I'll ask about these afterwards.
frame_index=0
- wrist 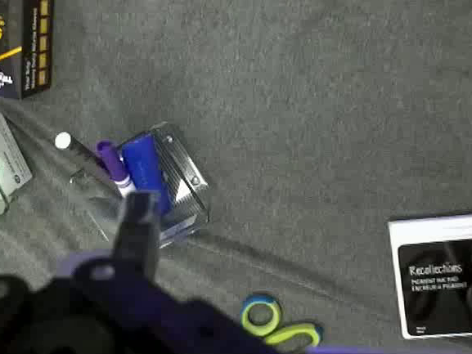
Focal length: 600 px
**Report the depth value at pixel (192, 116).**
23.0 in

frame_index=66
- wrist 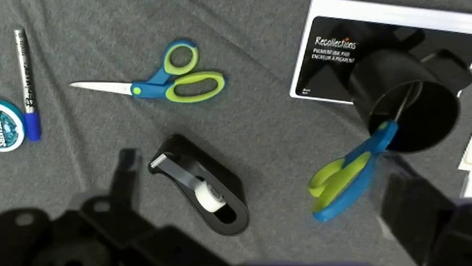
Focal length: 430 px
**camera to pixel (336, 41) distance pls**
20.3 in

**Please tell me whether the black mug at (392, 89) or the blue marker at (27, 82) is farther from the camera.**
the blue marker

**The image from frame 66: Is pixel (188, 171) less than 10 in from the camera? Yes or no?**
no

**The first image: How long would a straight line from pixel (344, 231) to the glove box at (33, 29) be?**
14.0 in

